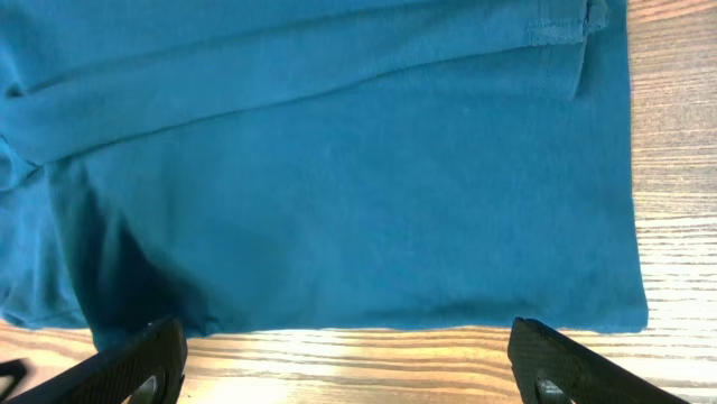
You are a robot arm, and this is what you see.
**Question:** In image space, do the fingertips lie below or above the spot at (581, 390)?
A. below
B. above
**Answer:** B

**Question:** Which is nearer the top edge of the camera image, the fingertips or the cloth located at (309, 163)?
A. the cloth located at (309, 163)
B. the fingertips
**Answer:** A

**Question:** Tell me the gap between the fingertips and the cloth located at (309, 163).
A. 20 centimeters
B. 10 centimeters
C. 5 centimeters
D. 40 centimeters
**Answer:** A

